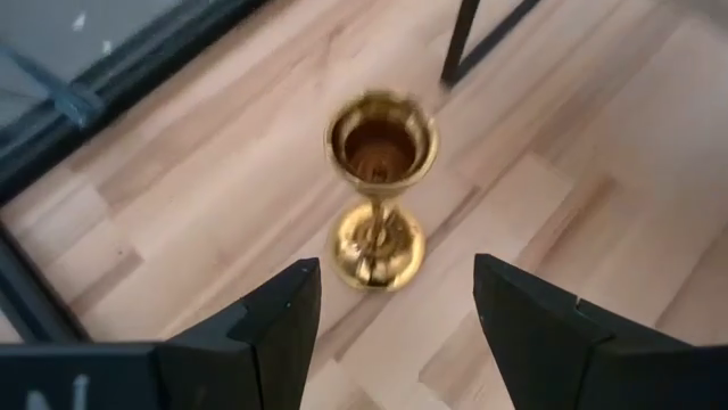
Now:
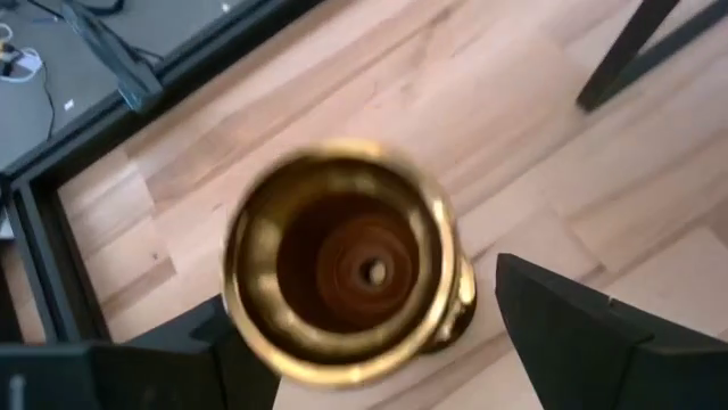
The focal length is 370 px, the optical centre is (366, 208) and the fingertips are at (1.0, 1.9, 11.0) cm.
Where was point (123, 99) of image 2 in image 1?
[65, 116]
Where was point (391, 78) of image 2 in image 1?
[306, 78]
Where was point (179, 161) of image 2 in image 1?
[127, 167]
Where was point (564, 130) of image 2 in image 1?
[434, 104]
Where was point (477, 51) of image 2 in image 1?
[367, 53]
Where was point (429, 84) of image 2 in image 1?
[336, 80]
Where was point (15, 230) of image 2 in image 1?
out of view
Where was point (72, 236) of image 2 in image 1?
[24, 252]
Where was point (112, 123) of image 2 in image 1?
[54, 142]
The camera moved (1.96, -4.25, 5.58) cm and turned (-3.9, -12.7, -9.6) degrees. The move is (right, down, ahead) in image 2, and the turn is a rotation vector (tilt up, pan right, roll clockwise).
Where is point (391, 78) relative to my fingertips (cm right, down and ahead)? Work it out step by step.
In image 1: (306, 78)
Lens distortion: small
Without the rotation = (306, 78) rotated by (3.9, 12.7, 9.6) degrees = (413, 48)
Disparity in y = 48 - 78 = -30 px
Pixels from centre = 48 - 208 = -160 px
Depth = (focal length × move down - pixels from centre × move ahead) / disparity = (370 × (-4.25) - (-160) × 5.58) / (-30) = (-1572.5 - (-892.8)) / (-30) = -679.7 / (-30) = 22.7 cm
Right of the camera = (x - centre x) × depth / focal length = (391 - 366) × 22.7 / 370 = 1.5 cm
Down from the camera = (y - centre y) × depth / focal length = (78 - 208) × 22.7 / 370 = -8.0 cm
From the fingertips = (right, down, depth) - fingertips = (1.5, -8.0, 22.7) - (1.0, 1.9, 11.0) = (0.5, -9.9, 11.7) cm
Is that point where the fingertips would close? no
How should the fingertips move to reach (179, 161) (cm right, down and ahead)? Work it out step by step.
In image 1: (127, 167)
Lens distortion: small
Without the rotation = (127, 167) rotated by (3.9, 12.7, 9.6) degrees = (239, 118)
Disparity in x = 239 - 179 = 60 px
Pixels from centre = 239 - 366 = -127 px
Depth = (focal length × move right - pixels from centre × move ahead) / disparity = (370 × 1.96 - (-127) × 5.58) / 60 = (725.2 - (-708.66)) / 60 = 1433.86 / 60 = 23.9 cm
Right of the camera ≈ -12.3 cm
Down from the camera ≈ -3.1 cm
From the fingertips = (right, down, depth) - fingertips = (-12.3, -3.1, 23.9) - (1.0, 1.9, 11.0) = (-13.3, -5.0, 12.9) cm
Is that point where the fingertips would close? no
